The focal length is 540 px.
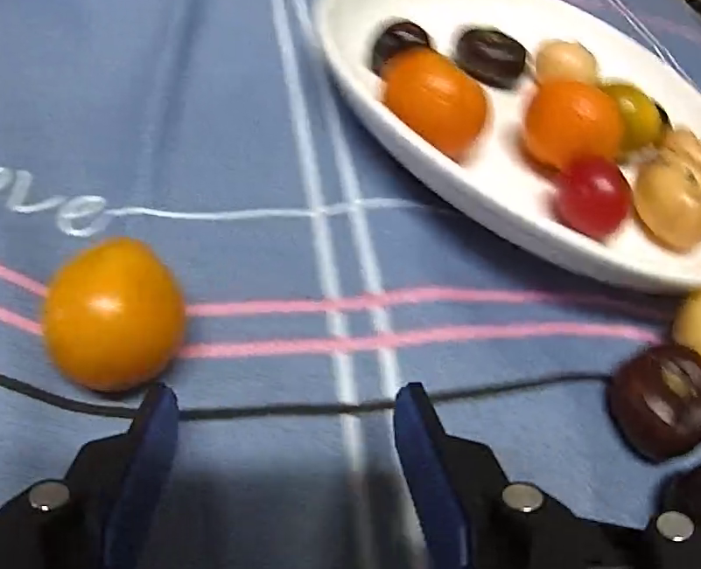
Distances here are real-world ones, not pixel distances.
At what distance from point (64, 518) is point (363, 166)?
16.4cm

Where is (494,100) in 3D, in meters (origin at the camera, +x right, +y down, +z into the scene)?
(0.075, -0.092, 0.255)

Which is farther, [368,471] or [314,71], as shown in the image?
[314,71]

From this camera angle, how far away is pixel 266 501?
4.92 inches

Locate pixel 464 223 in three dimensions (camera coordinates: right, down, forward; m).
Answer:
(0.042, -0.022, 0.196)

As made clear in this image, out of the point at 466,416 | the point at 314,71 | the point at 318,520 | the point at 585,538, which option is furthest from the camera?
the point at 314,71

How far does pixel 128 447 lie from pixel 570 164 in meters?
0.180

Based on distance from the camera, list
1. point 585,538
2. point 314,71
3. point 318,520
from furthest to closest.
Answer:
point 314,71 > point 318,520 > point 585,538

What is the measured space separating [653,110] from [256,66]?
0.194m

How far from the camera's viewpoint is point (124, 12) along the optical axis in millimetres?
245

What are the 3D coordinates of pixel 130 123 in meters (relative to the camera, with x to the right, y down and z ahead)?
(-0.085, -0.063, 0.192)

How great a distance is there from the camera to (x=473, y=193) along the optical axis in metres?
0.162

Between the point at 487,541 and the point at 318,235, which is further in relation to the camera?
the point at 318,235

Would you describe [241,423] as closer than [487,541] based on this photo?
No

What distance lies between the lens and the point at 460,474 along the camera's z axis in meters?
0.088

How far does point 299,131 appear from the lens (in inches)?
8.26

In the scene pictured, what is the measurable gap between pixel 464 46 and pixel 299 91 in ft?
0.312

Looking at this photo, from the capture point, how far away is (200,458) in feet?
0.416

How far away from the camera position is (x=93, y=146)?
0.591 ft

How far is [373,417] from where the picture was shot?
0.145m

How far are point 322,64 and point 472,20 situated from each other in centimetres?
11.6

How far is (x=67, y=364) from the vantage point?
0.117 meters
